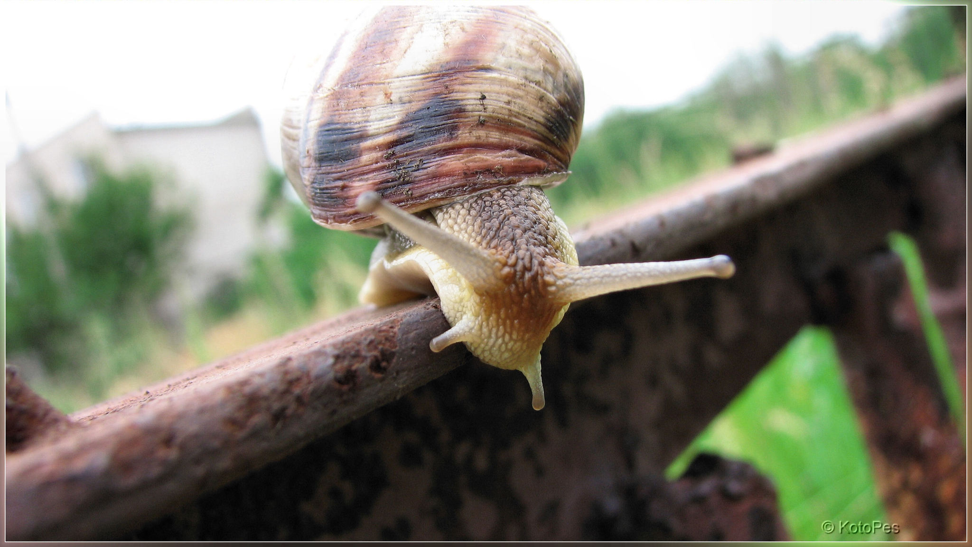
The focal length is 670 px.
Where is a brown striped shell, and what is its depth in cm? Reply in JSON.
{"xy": [430, 111], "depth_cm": 7.6}
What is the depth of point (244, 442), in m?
0.05
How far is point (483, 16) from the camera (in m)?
0.08
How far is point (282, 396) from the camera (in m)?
0.05
